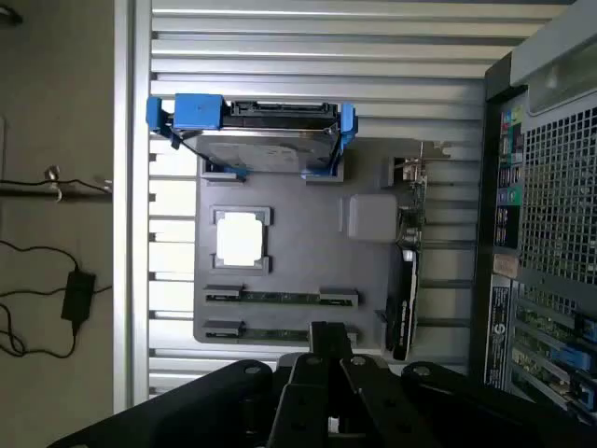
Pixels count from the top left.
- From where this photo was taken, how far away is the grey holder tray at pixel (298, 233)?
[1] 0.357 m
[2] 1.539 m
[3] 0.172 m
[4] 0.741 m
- 1
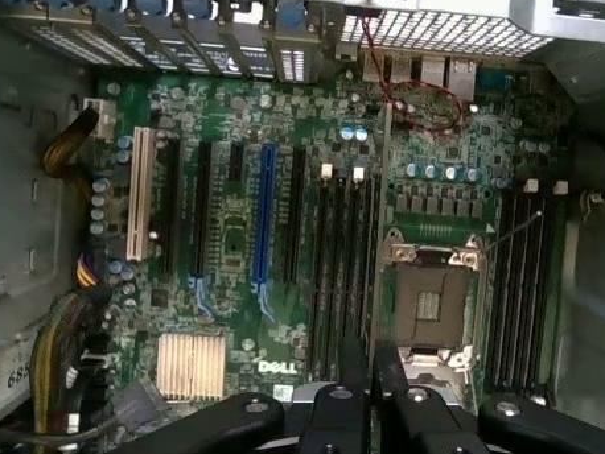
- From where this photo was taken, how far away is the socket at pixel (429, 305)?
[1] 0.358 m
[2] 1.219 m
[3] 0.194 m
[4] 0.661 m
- 1
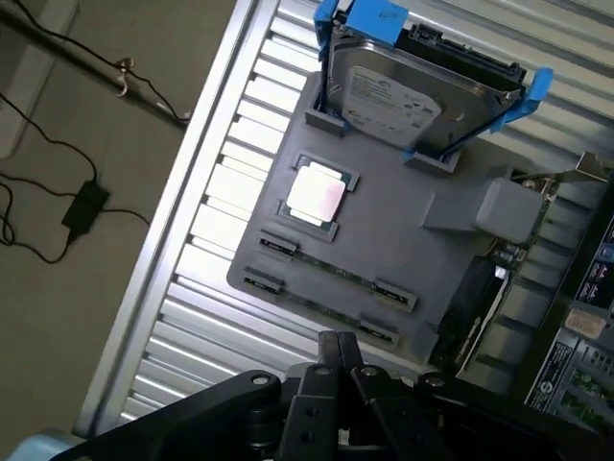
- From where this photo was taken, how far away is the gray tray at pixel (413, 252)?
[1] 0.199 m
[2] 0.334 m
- 2
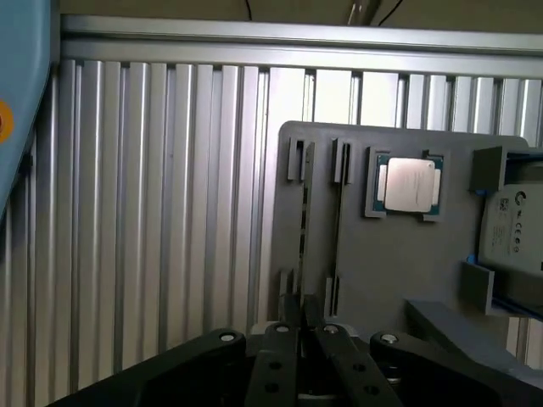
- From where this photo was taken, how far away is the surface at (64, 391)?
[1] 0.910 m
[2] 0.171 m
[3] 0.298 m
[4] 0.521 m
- 3
